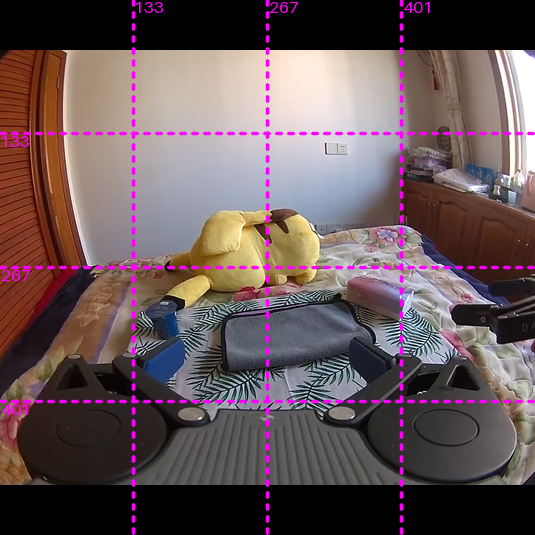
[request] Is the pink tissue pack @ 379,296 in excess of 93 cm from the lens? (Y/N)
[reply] N
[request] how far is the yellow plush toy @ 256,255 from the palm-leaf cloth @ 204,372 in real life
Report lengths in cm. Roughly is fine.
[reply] 36 cm
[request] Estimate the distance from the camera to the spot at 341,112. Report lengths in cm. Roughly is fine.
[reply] 144 cm
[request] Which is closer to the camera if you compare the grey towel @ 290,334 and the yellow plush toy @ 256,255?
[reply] the grey towel
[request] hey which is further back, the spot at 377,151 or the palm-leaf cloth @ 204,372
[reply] the spot at 377,151
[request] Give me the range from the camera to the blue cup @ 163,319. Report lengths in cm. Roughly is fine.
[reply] 46 cm
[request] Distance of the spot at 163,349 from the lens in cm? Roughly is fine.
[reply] 11 cm
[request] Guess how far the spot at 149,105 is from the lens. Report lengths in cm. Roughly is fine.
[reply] 123 cm
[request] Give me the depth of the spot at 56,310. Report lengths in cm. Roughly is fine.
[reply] 51 cm
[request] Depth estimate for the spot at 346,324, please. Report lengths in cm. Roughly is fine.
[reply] 48 cm
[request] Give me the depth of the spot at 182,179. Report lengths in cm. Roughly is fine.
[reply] 147 cm
